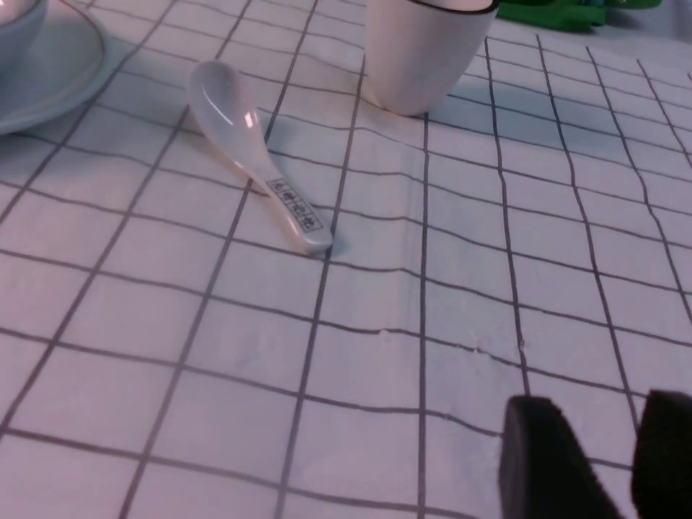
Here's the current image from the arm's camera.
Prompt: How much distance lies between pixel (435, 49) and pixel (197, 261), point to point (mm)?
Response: My estimate is 195mm.

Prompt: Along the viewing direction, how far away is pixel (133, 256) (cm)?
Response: Maybe 29.3cm.

